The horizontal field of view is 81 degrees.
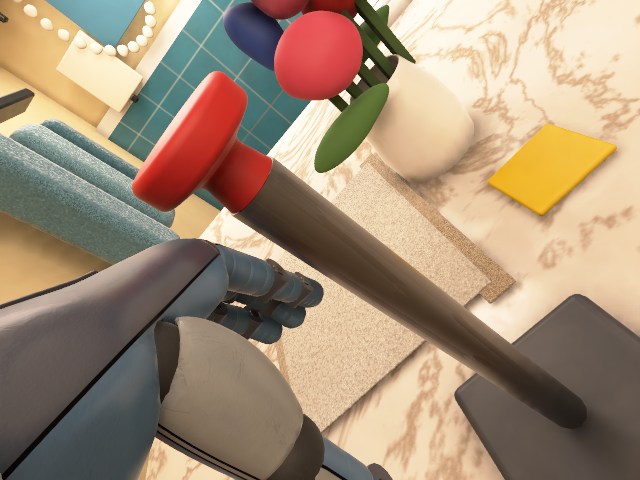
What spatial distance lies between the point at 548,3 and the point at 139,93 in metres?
2.191

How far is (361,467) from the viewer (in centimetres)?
9.6

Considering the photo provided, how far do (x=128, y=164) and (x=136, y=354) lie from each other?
181.1 centimetres

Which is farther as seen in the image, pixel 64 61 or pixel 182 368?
pixel 64 61

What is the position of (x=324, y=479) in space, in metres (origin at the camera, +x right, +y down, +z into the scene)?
(0.001, 0.055, 0.086)

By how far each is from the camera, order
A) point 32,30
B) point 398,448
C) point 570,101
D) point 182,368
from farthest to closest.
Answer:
point 32,30 → point 570,101 → point 398,448 → point 182,368

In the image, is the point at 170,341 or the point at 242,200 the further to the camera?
the point at 242,200

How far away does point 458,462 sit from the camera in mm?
382

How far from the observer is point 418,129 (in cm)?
57.8

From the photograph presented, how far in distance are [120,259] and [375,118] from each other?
116.6 centimetres

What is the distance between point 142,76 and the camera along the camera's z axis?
7.156 feet

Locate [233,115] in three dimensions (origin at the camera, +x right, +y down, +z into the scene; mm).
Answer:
(-26, -38, 115)

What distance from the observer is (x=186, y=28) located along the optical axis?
2.114 meters

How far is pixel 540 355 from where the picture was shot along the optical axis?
1.115 feet

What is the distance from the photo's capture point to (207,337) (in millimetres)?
78

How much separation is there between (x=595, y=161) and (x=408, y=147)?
24.8 centimetres

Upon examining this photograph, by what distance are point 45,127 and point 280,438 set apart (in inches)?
68.63

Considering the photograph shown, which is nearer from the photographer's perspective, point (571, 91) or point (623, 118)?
point (623, 118)

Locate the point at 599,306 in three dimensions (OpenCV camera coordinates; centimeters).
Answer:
(24.9, 5.9, 33.4)

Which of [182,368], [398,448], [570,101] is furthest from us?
[570,101]

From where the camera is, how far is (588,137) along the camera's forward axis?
456 mm

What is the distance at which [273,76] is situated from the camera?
234.0 cm

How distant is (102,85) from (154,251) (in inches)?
98.68
